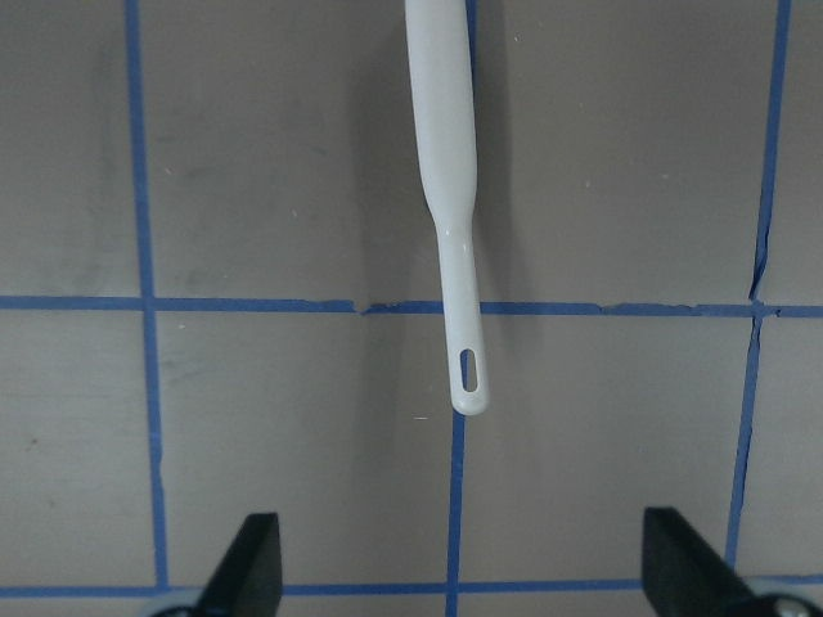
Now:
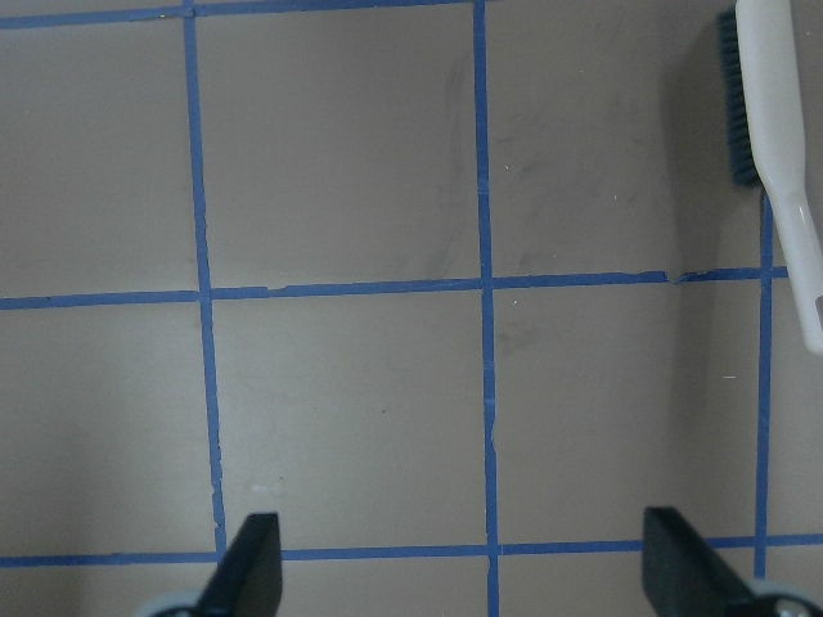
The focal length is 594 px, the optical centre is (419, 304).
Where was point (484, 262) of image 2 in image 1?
[144, 279]
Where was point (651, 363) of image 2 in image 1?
[336, 399]
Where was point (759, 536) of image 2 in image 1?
[450, 583]
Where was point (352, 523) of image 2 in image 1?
[3, 560]
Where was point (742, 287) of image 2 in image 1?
[435, 321]
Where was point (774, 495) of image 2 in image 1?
[468, 541]
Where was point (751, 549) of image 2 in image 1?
[442, 596]
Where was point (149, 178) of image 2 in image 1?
out of view
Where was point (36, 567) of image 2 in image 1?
out of view
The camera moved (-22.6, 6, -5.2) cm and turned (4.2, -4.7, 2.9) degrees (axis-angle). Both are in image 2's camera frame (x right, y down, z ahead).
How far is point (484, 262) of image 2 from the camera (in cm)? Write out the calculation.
Match in image 1: (144, 279)
Lens distortion: small
With the camera's turn undone = (144, 279) rotated by (-4.2, 4.7, -2.9) degrees = (201, 335)
Disparity in x = 201 − 484 = -283 px
Pixels from centre = 201 − 419 = -218 px
Depth = (focal length × move right − pixels from centre × move ahead) ÷ disparity = (594 × (-22.6) − (-218) × (-5.2)) ÷ (-283) = (-13424.4 − 1133.6) ÷ (-283) = -14558 ÷ (-283) = 51.4 cm
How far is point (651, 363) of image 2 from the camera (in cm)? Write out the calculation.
Match in image 1: (336, 399)
Lens distortion: small
With the camera's turn undone = (336, 399) rotated by (-4.2, 4.7, -2.9) degrees = (390, 446)
Disparity in x = 390 − 651 = -261 px
Pixels from centre = 390 − 419 = -29 px
Depth = (focal length × move right − pixels from centre × move ahead) ÷ disparity = (594 × (-22.6) − (-29) × (-5.2)) ÷ (-261) = (-13424.4 − 150.8) ÷ (-261) = -13575.2 ÷ (-261) = 52.0 cm
